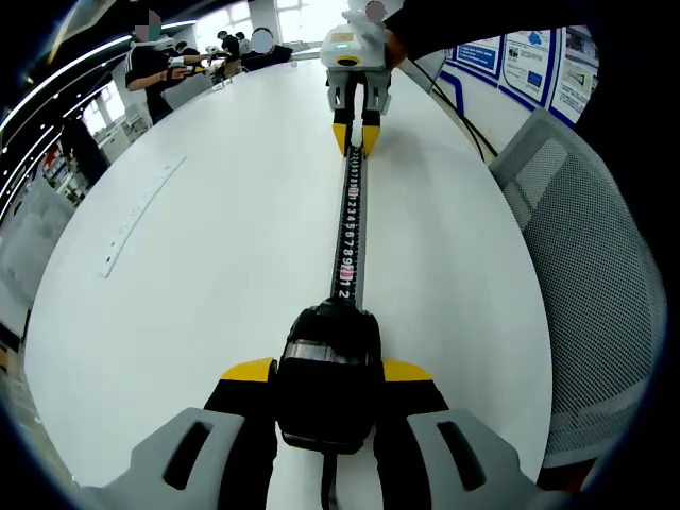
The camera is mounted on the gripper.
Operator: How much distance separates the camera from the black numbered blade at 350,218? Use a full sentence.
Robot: In camera coordinates, the black numbered blade at 350,218 has a depth of 22.2 centimetres.
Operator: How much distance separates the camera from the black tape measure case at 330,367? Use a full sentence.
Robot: In camera coordinates, the black tape measure case at 330,367 has a depth of 7.8 centimetres.
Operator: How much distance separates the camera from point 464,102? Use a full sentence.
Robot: In camera coordinates, point 464,102 has a depth of 203.8 centimetres.
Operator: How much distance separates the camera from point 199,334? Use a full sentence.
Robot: In camera coordinates, point 199,334 has a depth of 17.0 centimetres.
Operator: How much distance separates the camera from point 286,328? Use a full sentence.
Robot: In camera coordinates, point 286,328 has a depth of 17.4 centimetres.
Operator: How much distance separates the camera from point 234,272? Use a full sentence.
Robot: In camera coordinates, point 234,272 has a depth of 20.5 centimetres.
